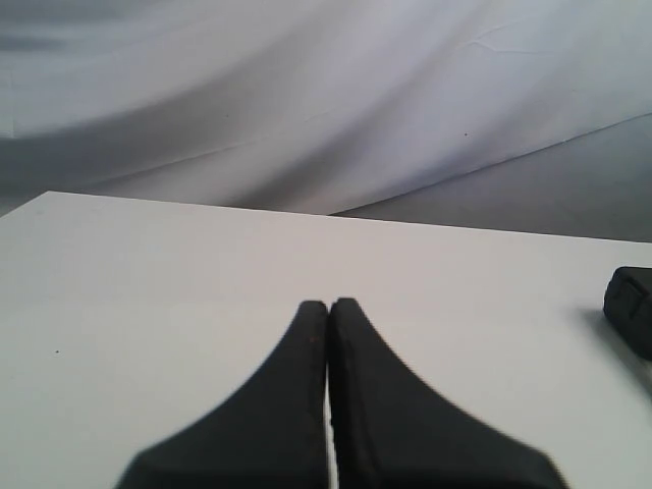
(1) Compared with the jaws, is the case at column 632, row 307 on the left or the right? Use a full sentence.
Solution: The case at column 632, row 307 lies to the gripper's right.
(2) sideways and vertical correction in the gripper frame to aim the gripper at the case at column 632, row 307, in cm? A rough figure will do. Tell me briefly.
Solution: Move the gripper 28 centimeters right and 17 centimeters down.
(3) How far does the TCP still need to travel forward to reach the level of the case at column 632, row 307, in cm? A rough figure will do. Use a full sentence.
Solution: The approach-axis offset between the TCP and the case at column 632, row 307 is 31 centimeters.
